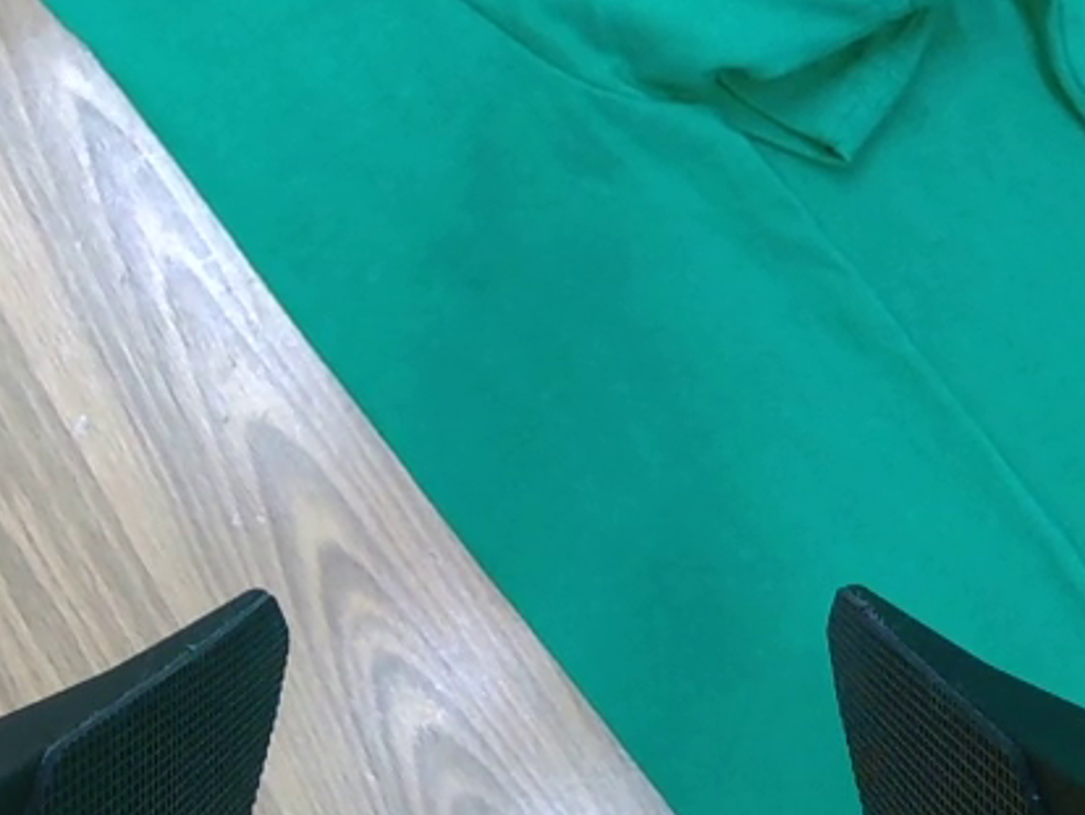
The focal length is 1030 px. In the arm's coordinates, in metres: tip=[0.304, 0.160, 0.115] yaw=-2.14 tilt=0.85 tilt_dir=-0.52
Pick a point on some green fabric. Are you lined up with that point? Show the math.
Green fabric: pixel (774, 234)
Spot straight below the gripper: (588, 548)
Gap right in the image ≈ 0.044 m
Gap up in the image ≈ 0.073 m
Image right, in the arm's axes = (cos(yaw), sin(yaw)) = (cos(-2.14), sin(-2.14)) = (-0.539, -0.842)
Image up, in the arm's axes = (-sin(yaw), cos(yaw)) = (0.842, -0.539)
Move = gap right · image right + gap up · image up = 0.044 · (-0.539, -0.842) + 0.073 · (0.842, -0.539) = (0.038, -0.076) m
New position = tip + move = (0.304, 0.160) + (0.038, -0.076) = (0.342, 0.084) m
Length of the move = √(0.038² + (-0.076)²) = 0.085 m
Lined up (within 0.02 m)? 0.085 ≥ 0.02, so no
